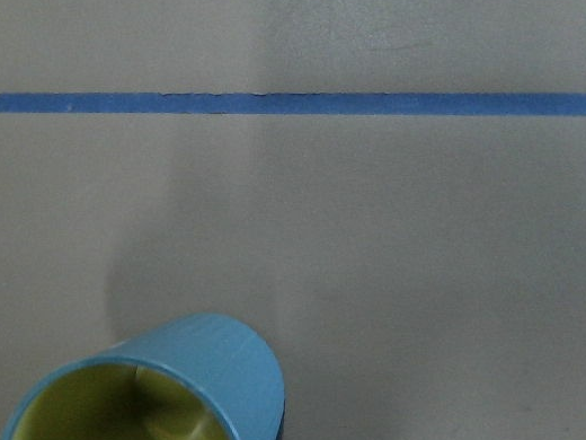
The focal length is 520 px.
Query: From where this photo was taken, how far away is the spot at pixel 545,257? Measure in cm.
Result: 23.6cm.
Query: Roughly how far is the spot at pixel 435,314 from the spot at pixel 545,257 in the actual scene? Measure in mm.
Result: 55mm.
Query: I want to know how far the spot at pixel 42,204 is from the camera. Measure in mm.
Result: 264mm.
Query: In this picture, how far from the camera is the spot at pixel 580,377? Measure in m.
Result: 0.233m.
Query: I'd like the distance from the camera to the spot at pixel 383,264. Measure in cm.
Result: 24.4cm.
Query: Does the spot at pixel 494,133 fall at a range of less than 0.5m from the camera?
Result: Yep.
